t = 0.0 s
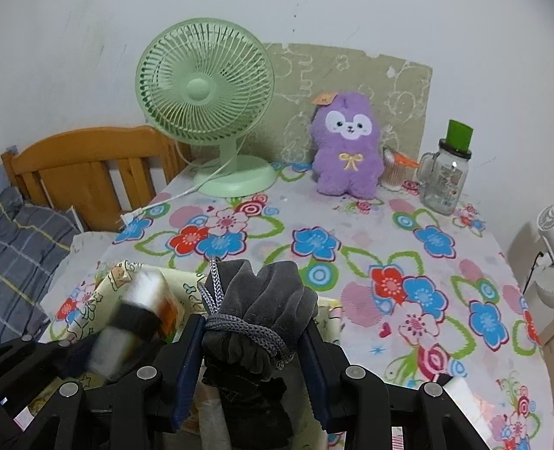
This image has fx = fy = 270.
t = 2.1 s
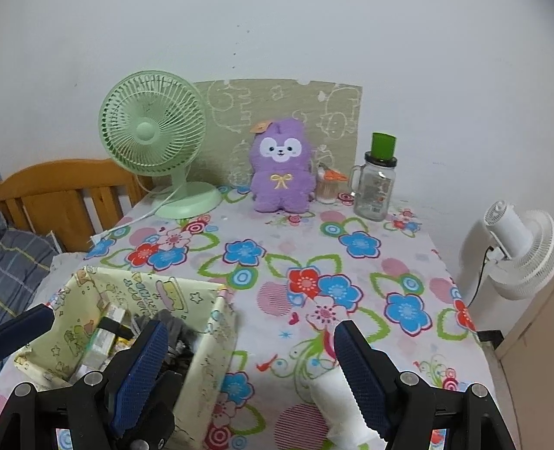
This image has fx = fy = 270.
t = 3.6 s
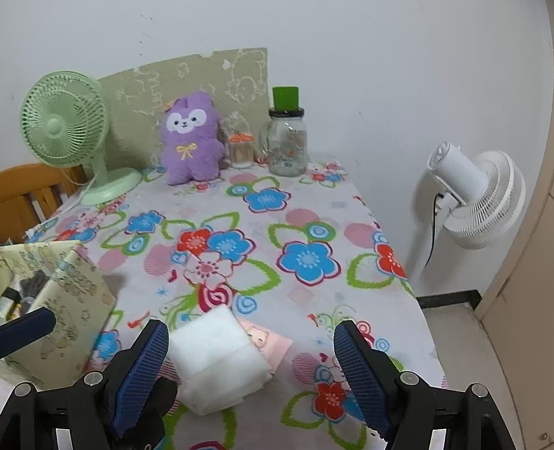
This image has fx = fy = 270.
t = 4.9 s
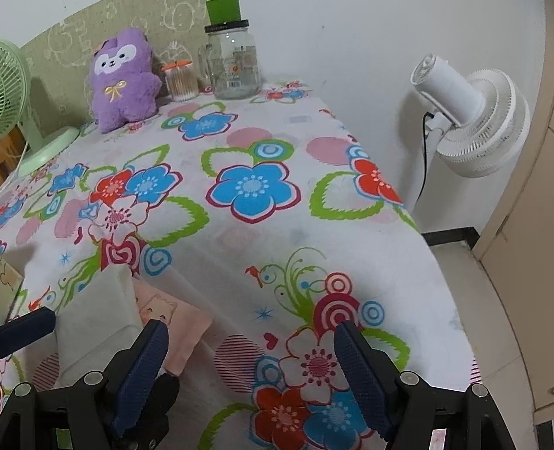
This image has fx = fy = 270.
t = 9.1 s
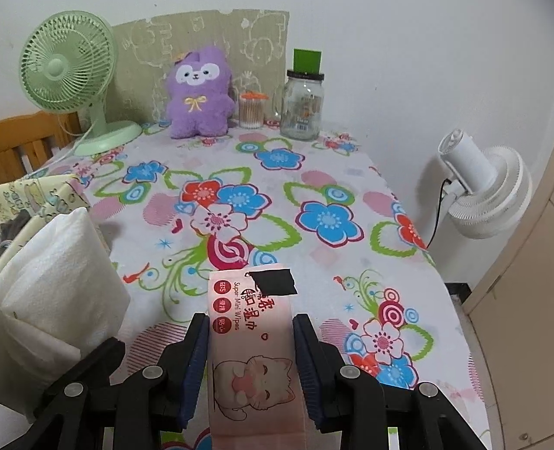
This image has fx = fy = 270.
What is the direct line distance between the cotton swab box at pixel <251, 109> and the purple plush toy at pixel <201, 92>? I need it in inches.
4.6 in.
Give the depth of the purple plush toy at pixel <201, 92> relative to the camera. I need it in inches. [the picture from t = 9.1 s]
18.4 in.
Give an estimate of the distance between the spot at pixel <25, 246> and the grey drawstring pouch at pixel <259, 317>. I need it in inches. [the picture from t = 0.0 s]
36.6 in.
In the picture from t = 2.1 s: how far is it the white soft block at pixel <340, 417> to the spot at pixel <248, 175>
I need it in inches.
23.9 in.
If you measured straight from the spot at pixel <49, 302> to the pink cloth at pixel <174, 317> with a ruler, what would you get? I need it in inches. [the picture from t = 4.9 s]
5.1 in.
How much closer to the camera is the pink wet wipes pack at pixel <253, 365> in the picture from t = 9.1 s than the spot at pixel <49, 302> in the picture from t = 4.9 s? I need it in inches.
2.1 in.
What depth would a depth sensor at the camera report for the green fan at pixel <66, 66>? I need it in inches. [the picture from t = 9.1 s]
11.6 in.
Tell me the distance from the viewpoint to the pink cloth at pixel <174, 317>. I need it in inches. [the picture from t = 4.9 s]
5.4 in.
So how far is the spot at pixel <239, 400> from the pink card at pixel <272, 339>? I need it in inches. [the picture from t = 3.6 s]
2.9 in.
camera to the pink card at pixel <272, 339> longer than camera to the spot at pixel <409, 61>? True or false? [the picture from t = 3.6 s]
False.
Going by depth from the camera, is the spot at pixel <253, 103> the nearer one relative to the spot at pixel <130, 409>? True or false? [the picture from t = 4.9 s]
False.
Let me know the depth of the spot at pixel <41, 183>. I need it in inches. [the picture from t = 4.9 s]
12.2 in.
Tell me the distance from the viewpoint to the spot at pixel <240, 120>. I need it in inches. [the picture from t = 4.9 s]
13.7 in.
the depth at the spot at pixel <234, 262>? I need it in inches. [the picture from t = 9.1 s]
9.8 in.
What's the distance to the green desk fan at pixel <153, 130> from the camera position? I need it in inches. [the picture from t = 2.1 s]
16.4 in.
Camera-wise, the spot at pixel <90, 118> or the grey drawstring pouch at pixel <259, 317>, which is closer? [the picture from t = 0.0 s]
The grey drawstring pouch at pixel <259, 317>.
